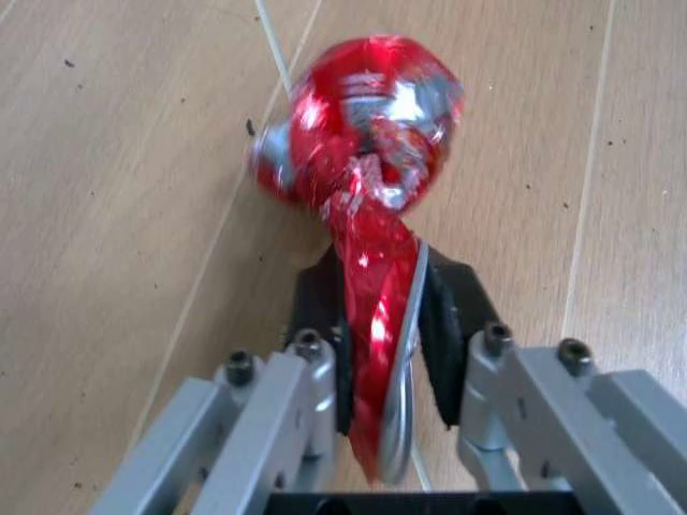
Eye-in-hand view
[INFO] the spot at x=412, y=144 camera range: 12.1 centimetres.
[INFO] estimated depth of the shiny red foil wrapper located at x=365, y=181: 11.8 centimetres.
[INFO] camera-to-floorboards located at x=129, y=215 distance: 15.1 centimetres.
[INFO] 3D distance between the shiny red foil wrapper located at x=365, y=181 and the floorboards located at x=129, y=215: 10.6 centimetres.
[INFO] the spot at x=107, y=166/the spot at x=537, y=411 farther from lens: The spot at x=107, y=166.
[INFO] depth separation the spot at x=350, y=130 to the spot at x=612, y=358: 2.5 centimetres.
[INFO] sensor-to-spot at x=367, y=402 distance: 10.0 centimetres.
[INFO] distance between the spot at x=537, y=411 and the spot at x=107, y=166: 17.7 centimetres.
